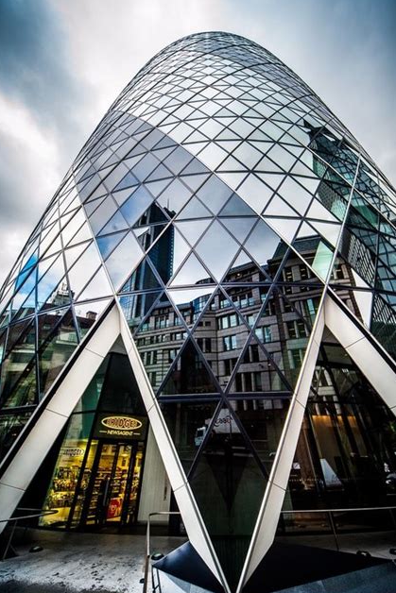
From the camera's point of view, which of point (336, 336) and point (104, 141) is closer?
point (336, 336)

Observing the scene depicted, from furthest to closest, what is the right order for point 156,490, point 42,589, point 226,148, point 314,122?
point 314,122, point 226,148, point 156,490, point 42,589

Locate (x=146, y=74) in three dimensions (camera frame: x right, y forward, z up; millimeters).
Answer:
(-4906, 26033, 21149)

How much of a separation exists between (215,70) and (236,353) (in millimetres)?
23240

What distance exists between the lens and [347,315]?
933 centimetres

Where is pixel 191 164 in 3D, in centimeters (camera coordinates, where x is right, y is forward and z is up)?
(-31, 1363, 651)

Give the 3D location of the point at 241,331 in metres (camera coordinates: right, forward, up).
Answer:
(1.35, 8.70, -1.07)

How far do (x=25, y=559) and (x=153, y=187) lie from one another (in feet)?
44.6

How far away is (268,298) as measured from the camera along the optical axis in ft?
30.4

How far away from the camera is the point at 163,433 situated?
26.2 feet

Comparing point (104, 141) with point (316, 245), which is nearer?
point (316, 245)

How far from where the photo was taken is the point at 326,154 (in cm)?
1519

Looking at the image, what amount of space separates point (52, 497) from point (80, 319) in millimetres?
6803

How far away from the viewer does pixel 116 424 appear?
12.0 meters

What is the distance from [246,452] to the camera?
7.44 meters

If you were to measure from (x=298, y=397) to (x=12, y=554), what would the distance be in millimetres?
9090

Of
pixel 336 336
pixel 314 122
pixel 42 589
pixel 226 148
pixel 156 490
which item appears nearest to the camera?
pixel 42 589

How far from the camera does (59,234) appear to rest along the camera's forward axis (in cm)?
1449

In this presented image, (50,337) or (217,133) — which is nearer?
(50,337)

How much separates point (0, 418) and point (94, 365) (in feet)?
12.5

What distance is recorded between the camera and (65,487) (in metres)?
11.1

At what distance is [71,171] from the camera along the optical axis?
63.6 feet

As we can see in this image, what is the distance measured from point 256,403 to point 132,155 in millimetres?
14438
